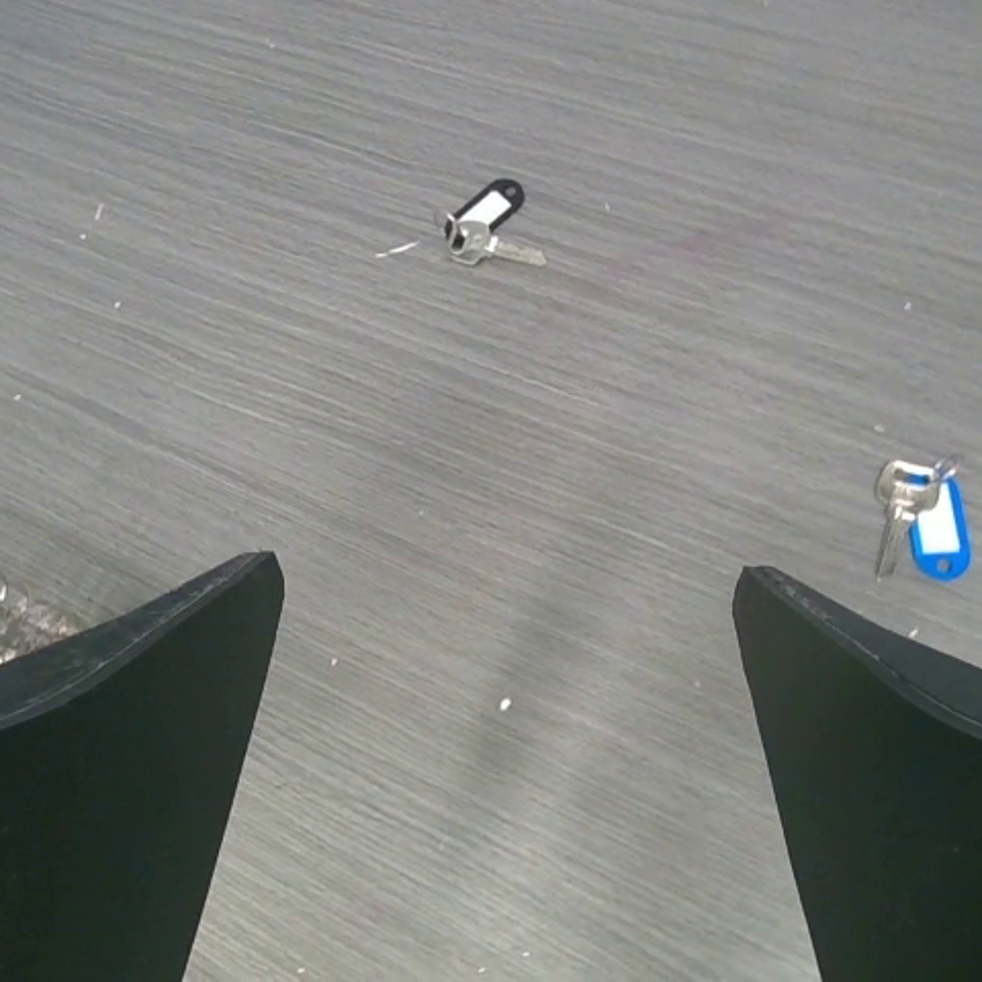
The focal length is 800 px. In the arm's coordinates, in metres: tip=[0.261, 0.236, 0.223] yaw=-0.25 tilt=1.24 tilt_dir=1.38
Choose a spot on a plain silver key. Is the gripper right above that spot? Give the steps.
Plain silver key: at (907, 489)
Going straight down, the gripper lands at: (589, 700)
Error right in the image ≈ 0.140 m
Error up in the image ≈ 0.086 m
Image right, in the arm's axes = (cos(yaw), sin(yaw)) = (cos(-0.25), sin(-0.25)) = (0.969, -0.247)
Image up, in the arm's axes = (-sin(yaw), cos(yaw)) = (0.247, 0.969)
Move = error right × image right + error up × image up = 0.140 × (0.969, -0.247) + 0.086 × (0.247, 0.969) = (0.157, 0.049) m
New position = tip + move = (0.261, 0.236) + (0.157, 0.049) = (0.418, 0.285) m
Distance to move = √(0.157² + 0.049²) = 0.164 m
Lined up (within 0.02 m)? 0.164 ≥ 0.02, so no
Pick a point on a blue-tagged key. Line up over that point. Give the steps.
Blue-tagged key: at (938, 537)
Going straight down, the gripper lands at: (589, 700)
Error right in the image ≈ 0.150 m
Error up in the image ≈ 0.065 m
Image right, in the arm's axes = (cos(yaw), sin(yaw)) = (cos(-0.25), sin(-0.25)) = (0.969, -0.247)
Image up, in the arm's axes = (-sin(yaw), cos(yaw)) = (0.247, 0.969)
Move = error right × image right + error up × image up = 0.150 × (0.969, -0.247) + 0.065 × (0.247, 0.969) = (0.161, 0.026) m
New position = tip + move = (0.261, 0.236) + (0.161, 0.026) = (0.422, 0.262) m
Distance to move = √(0.161² + 0.026²) = 0.163 m
Lined up to begin with (within 0.02 m)? 0.163 ≥ 0.02, so no
